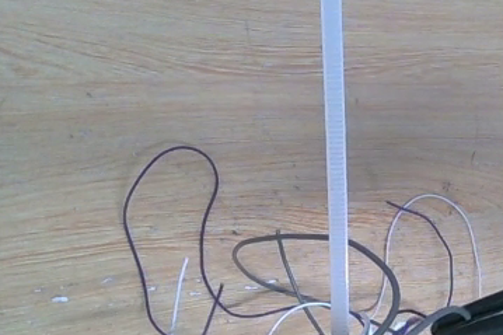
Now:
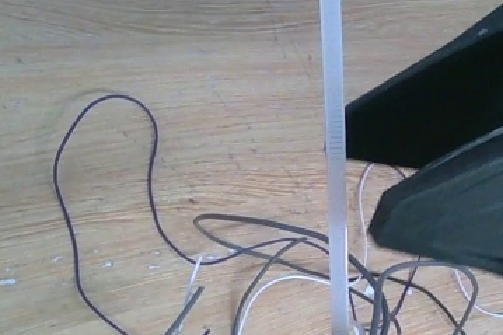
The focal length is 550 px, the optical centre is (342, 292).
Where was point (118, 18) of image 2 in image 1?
[181, 58]
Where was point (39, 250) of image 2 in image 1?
[91, 271]
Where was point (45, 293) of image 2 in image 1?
[93, 312]
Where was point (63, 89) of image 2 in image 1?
[126, 121]
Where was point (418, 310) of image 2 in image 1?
out of view
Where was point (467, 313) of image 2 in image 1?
out of view
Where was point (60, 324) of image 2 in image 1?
out of view
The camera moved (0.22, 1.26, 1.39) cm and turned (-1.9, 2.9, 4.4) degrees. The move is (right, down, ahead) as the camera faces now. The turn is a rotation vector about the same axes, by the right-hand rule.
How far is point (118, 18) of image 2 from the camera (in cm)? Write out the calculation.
Match in image 1: (181, 58)
Lens distortion: small
Corrected for the turn = (181, 58) rotated by (1.9, -2.9, -4.4) degrees = (129, 47)
Disparity in y = 47 − 18 = 29 px
Pixels from centre = 47 − 292 = -245 px
Depth = (focal length × move down − pixels from centre × move ahead) / disparity = (550 × 1.26 − (-245) × 1.39) / 29 = (693 − (-340.55)) / 29 = 1033.55 / 29 = 35.6 cm
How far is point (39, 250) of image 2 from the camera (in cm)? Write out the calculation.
Match in image 1: (91, 271)
Lens distortion: small
Corrected for the turn = (91, 271) rotated by (1.9, -2.9, -4.4) degrees = (55, 273)
Disparity in y = 273 − 250 = 23 px
Pixels from centre = 273 − 292 = -19 px
Depth = (focal length × move down − pixels from centre × move ahead) / disparity = (550 × 1.26 − (-19) × 1.39) / 23 = (693 − (-26.41)) / 23 = 719.41 / 23 = 31.3 cm
